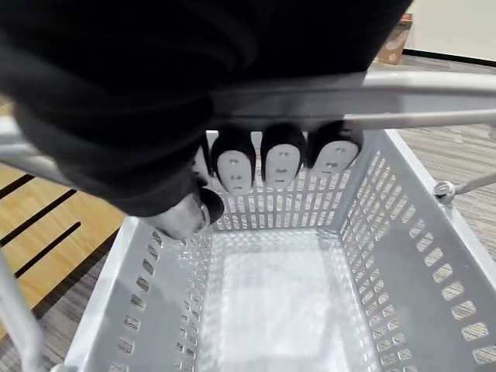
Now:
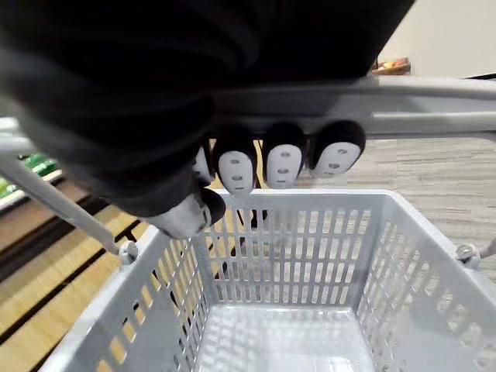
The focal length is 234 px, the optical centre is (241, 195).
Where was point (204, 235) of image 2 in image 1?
hidden
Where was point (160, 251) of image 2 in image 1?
hidden
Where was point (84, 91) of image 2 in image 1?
on the gripper
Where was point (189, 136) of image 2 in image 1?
on the gripper
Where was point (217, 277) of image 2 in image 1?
hidden
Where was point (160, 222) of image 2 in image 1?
on the gripper
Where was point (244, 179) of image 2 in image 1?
on the gripper
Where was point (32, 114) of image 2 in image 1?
on the gripper
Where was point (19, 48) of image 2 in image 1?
on the gripper
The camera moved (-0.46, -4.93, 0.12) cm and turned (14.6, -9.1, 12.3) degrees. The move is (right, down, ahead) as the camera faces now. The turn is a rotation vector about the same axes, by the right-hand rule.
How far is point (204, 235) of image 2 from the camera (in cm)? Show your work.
Match in image 1: hidden, so can't triangulate
Estimated depth ≈ 31.1 cm
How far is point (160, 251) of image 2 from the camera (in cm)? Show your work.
Match in image 1: hidden, so can't triangulate
Estimated depth ≈ 22.6 cm
